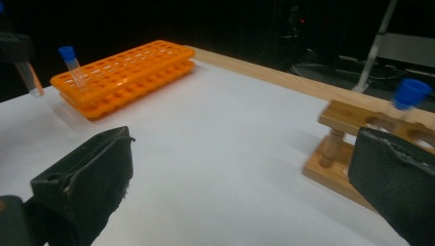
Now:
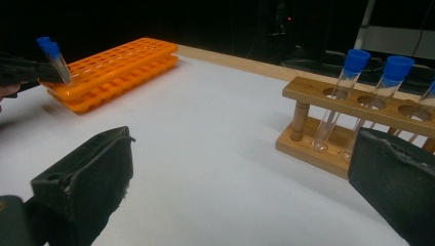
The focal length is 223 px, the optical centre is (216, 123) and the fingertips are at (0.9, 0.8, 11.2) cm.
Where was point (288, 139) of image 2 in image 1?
[318, 166]
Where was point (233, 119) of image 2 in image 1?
[254, 136]
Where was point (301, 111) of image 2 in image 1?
[335, 138]
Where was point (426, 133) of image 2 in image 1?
out of view
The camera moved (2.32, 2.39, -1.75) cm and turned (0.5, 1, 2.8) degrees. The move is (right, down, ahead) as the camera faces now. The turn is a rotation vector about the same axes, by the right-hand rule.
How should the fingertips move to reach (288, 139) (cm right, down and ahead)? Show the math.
In image 1: (318, 166)
Lens distortion: small
With the camera's turn undone = (318, 166) rotated by (-0.5, -1, -2.8) degrees = (315, 163)
Shift in x = 315 - 288 = 27 px
Pixels from centre = 315 - 216 = 99 px
Depth = (focal length * move right - pixels from centre * move ahead) / shift = (223 * 2.32 - 99 * (-1.75)) / 27 = (517.36 - (-173.25)) / 27 = 690.61 / 27 = 25.6 cm
Right of the camera = (x - centre x) * depth / focal length = (288 - 216) * 25.6 / 223 = 8.3 cm
Down from the camera = (y - centre y) * depth / focal length = (139 - 123) * 25.6 / 223 = 1.8 cm
From the fingertips = (right, down, depth) - fingertips = (8.3, 1.8, 25.6) - (0.9, 0.8, 11.2) = (7.4, 1.0, 14.4) cm
Would the fingertips close on that exact spot? no
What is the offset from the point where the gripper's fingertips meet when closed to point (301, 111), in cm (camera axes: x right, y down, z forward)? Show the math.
In image 1: (335, 138)
Lens distortion: small
With the camera's turn undone = (335, 138) rotated by (-0.5, -1, -2.8) degrees = (331, 134)
Shift in x = 331 - 301 = 30 px
Pixels from centre = 331 - 216 = 115 px
Depth = (focal length * move right - pixels from centre * move ahead) / shift = (223 * 2.32 - 115 * (-1.75)) / 30 = (517.36 - (-201.25)) / 30 = 718.61 / 30 = 24.0 cm
Right of the camera = (x - centre x) * depth / focal length = (301 - 216) * 24.0 / 223 = 9.1 cm
Down from the camera = (y - centre y) * depth / focal length = (111 - 123) * 24.0 / 223 = -1.3 cm
From the fingertips = (right, down, depth) - fingertips = (9.1, -1.3, 24.0) - (0.9, 0.8, 11.2) = (8.2, -2.1, 12.8) cm
Would the fingertips close on that exact spot? no
